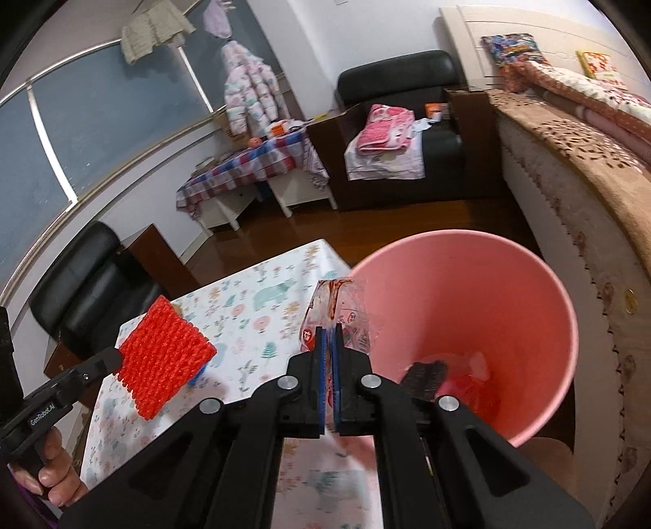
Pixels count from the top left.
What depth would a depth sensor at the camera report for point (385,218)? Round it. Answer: Its depth is about 50 in.
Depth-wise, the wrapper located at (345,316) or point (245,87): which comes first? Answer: Going with the wrapper located at (345,316).
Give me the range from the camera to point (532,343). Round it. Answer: 7 in.
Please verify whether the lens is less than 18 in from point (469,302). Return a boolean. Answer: true
